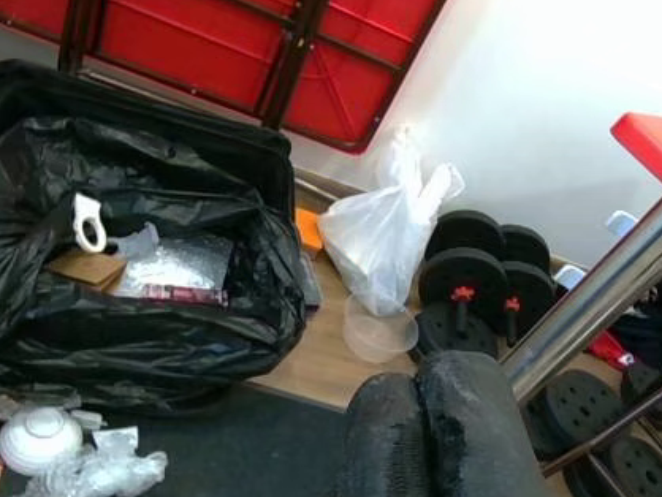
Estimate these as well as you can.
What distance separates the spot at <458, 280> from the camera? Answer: about 1311 mm
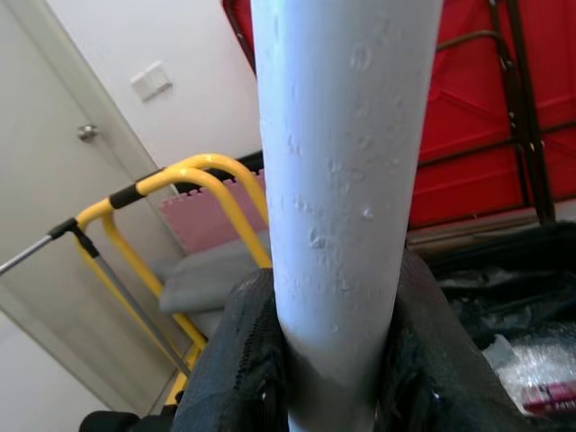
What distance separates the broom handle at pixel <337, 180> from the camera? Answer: about 64 mm
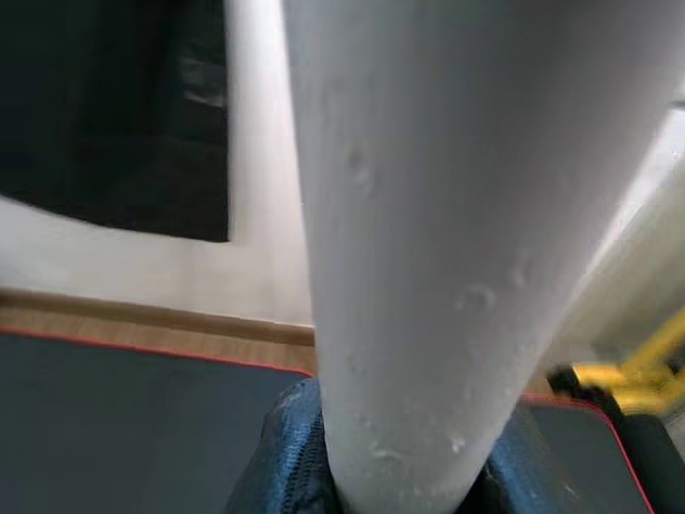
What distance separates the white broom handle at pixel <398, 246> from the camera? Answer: about 41 mm
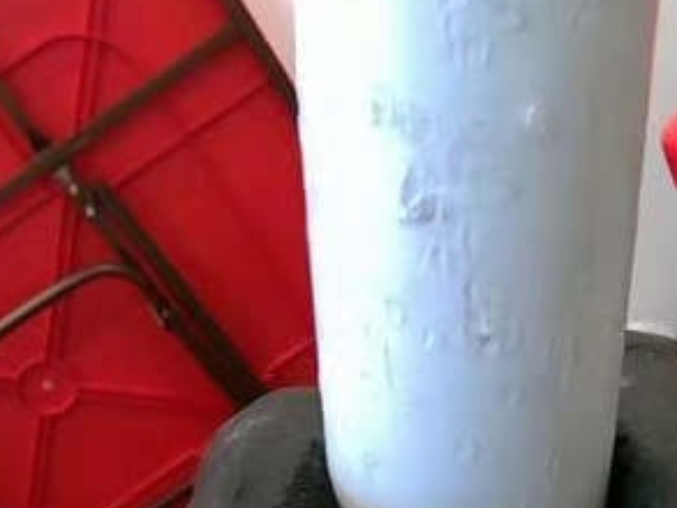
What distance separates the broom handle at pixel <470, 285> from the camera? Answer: about 60 mm
